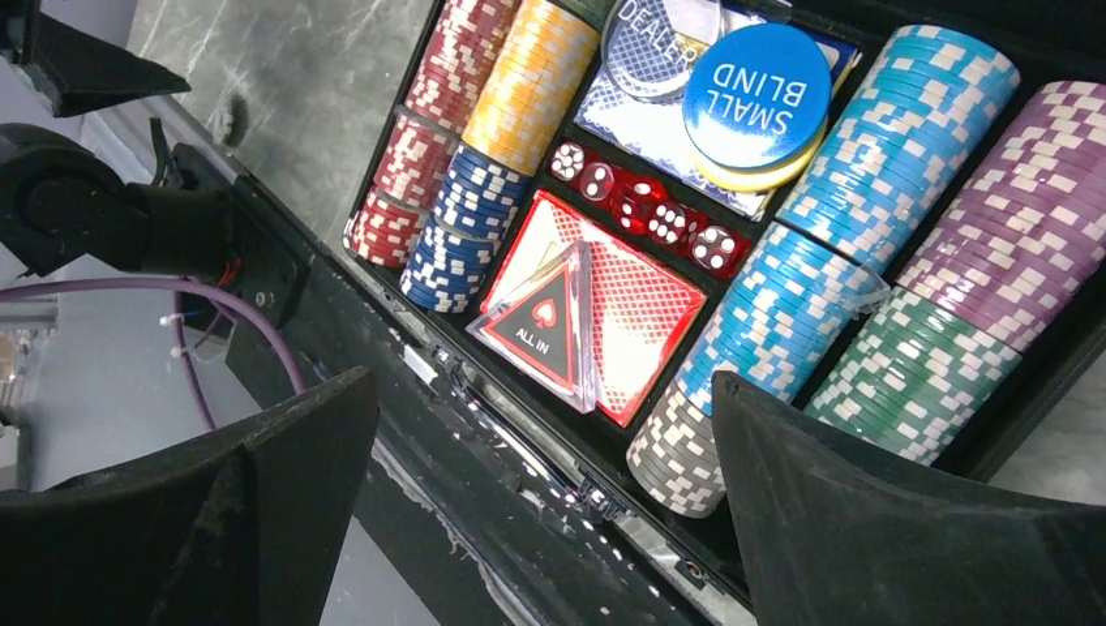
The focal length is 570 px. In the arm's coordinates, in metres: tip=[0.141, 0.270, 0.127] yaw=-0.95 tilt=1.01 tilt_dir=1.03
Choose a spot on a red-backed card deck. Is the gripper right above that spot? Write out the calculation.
Red-backed card deck: at (647, 303)
Going straight down, the gripper lands at: (671, 361)
Error right in the image ≈ -0.009 m
Error up in the image ≈ 0.024 m
Image right, in the arm's axes = (cos(yaw), sin(yaw)) = (cos(-0.95), sin(-0.95)) = (0.582, -0.813)
Image up, in the arm's axes = (-sin(yaw), cos(yaw)) = (0.813, 0.582)
Move = error right × image right + error up × image up = -0.009 × (0.582, -0.813) + 0.024 × (0.813, 0.582) = (0.014, 0.021) m
Goal = tip + move = (0.141, 0.270) + (0.014, 0.021) = (0.155, 0.291) m
Distance to move = √(0.014² + 0.021²) = 0.025 m
Lined up (within 0.02 m)? 0.025 ≥ 0.02, so no
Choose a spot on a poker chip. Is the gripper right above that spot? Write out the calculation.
Poker chip: at (938, 85)
Going straight down, the gripper lands at: (671, 361)
Error right in the image ≈ 0.091 m
Error up in the image ≈ 0.084 m
Image right, in the arm's axes = (cos(yaw), sin(yaw)) = (cos(-0.95), sin(-0.95)) = (0.582, -0.813)
Image up, in the arm's axes = (-sin(yaw), cos(yaw)) = (0.813, 0.582)
Move = error right × image right + error up × image up = 0.091 × (0.582, -0.813) + 0.084 × (0.813, 0.582) = (0.121, -0.025) m
Goal = tip + move = (0.141, 0.270) + (0.121, -0.025) = (0.262, 0.245) m
Distance to move = √(0.121² + (-0.025)²) = 0.124 m
Lined up (within 0.02 m)? 0.124 ≥ 0.02, so no
